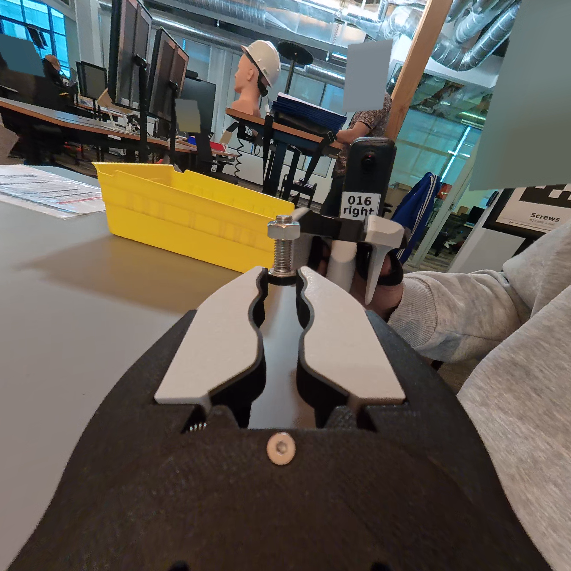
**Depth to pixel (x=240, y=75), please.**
About 143.0 cm.

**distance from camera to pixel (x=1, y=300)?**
About 21.8 cm.

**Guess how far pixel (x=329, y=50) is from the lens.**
About 404.9 cm.

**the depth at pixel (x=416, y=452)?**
About 5.3 cm.

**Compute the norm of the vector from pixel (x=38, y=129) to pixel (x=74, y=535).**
About 282.8 cm.

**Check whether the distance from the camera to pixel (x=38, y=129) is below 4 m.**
Yes.

